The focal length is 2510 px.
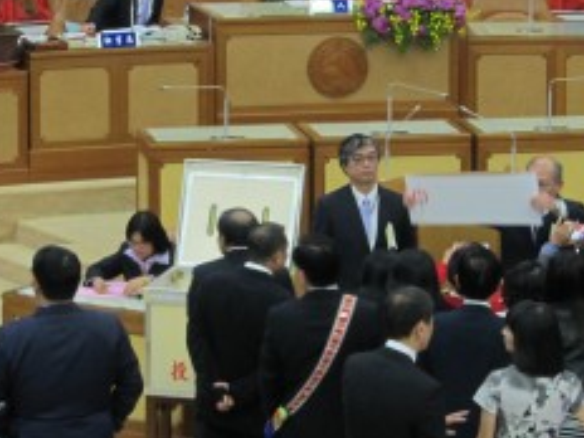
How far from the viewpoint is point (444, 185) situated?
11325 mm

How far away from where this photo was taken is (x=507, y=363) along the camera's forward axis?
348 inches

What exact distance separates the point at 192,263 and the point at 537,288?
263 cm

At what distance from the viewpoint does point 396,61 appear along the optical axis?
15.8 meters

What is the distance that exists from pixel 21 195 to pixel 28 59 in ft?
2.84

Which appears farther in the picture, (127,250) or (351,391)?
(127,250)

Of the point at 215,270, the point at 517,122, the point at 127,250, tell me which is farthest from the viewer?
the point at 517,122

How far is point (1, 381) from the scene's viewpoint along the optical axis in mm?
8775

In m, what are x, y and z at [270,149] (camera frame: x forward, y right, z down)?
(13.45, -0.11, -0.37)

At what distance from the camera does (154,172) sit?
13.5m

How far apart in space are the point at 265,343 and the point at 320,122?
6785 mm

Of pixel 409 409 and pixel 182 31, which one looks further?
pixel 182 31

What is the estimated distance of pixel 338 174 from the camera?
13.7 metres

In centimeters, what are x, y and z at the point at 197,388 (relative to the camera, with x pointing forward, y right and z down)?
(977, -37, 66)

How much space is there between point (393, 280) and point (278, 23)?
7011 millimetres

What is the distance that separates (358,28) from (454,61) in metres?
0.67

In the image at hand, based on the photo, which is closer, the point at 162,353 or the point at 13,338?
the point at 13,338

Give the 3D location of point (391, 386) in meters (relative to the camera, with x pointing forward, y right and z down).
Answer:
(8.13, 0.32, 0.54)

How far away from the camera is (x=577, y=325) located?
9074mm

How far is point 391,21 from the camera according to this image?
15.5 meters

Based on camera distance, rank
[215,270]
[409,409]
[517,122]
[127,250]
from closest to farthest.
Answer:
[409,409] → [215,270] → [127,250] → [517,122]

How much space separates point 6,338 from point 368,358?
1.36 meters

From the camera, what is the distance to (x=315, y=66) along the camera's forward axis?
15796 millimetres
